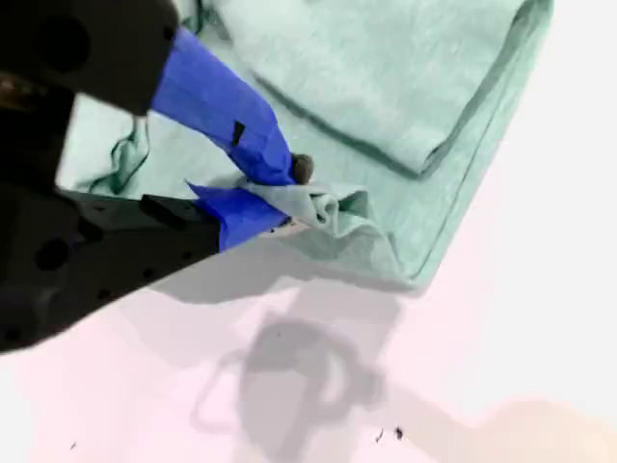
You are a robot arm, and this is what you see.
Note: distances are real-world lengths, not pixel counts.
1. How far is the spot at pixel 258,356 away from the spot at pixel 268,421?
I get 2.4 centimeters.
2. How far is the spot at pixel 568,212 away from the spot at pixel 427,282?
I get 4.0 centimeters.
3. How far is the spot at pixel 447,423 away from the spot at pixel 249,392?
I get 7.8 centimeters.
